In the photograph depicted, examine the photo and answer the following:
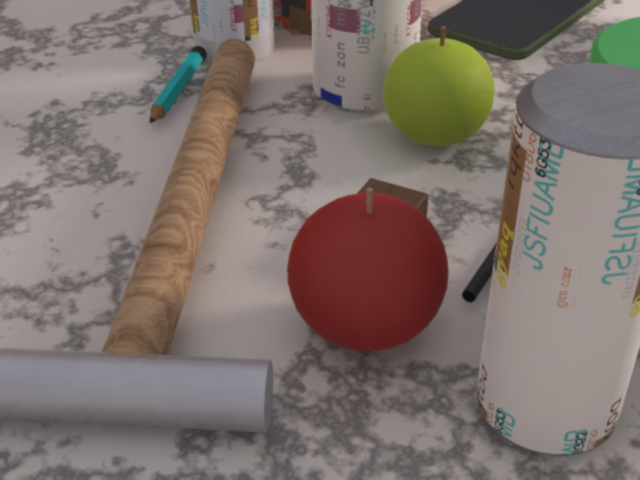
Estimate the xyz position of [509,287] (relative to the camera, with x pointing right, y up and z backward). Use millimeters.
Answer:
(62, -16, -292)

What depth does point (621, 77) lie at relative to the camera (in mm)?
273

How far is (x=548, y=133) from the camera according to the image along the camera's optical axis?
0.830 ft

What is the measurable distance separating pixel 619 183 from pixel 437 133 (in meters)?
0.227

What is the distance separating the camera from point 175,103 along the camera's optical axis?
1.774 feet

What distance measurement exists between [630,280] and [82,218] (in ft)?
0.907

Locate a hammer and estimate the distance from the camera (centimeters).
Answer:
(155, 305), 35.8 centimeters

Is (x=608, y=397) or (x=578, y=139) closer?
(x=578, y=139)

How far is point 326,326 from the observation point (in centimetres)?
34.5

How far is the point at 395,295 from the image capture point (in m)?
0.333

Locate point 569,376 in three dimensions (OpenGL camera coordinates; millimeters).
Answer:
(83, -45, -296)

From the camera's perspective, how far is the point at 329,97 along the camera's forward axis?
52.5cm

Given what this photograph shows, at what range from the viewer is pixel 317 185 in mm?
468

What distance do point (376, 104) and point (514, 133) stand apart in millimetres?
253

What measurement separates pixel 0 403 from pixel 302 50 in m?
0.345

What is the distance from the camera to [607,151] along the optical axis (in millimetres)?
245

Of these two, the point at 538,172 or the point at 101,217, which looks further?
the point at 101,217
